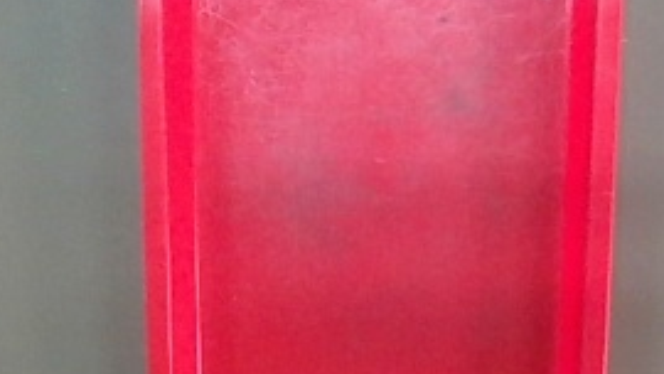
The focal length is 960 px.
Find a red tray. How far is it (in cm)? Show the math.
Location: (379, 84)
Edges: (145, 190), (612, 197)
Apparent span = √((612 − 145)² + (197 − 190)²) = 467 px
Real span ≈ 26.2 cm
Depth = focal length × real span ÷ apparent span = 960 × 26.2 ÷ 467 = 53.9 cm
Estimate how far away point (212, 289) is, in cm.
56.9
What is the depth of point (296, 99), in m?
0.554
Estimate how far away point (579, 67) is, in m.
0.546
